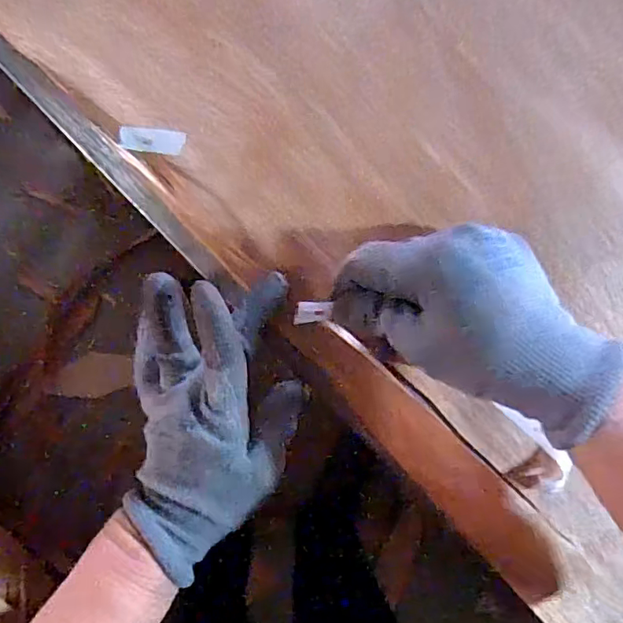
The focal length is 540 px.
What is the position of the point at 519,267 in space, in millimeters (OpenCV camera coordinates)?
(96, -20, 247)

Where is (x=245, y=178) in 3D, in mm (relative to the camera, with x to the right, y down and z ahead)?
(-38, -77, 310)

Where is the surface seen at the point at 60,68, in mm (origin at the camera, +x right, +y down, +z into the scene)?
(-144, -139, 309)

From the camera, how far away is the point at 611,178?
30.8 centimetres

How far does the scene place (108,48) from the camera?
304mm

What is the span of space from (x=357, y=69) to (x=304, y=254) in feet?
0.35

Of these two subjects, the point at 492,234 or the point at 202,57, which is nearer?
the point at 492,234

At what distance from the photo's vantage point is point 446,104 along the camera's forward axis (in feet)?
1.00

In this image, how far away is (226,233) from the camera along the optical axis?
319 millimetres

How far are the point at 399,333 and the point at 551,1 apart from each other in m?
0.21

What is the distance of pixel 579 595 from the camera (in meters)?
0.34

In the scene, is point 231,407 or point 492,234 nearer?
point 492,234

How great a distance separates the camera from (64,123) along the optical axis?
31.5 cm

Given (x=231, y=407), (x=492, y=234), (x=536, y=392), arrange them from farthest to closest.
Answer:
(x=231, y=407)
(x=492, y=234)
(x=536, y=392)

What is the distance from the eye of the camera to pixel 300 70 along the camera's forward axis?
29.8cm

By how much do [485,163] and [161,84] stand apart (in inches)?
7.48

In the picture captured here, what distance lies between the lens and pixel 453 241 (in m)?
0.24

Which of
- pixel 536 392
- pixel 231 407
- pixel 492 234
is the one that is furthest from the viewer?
pixel 231 407

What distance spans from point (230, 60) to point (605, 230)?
234mm

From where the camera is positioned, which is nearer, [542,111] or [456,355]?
[456,355]

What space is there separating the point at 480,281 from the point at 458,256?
0.01 m

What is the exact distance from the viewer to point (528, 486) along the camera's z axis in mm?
329
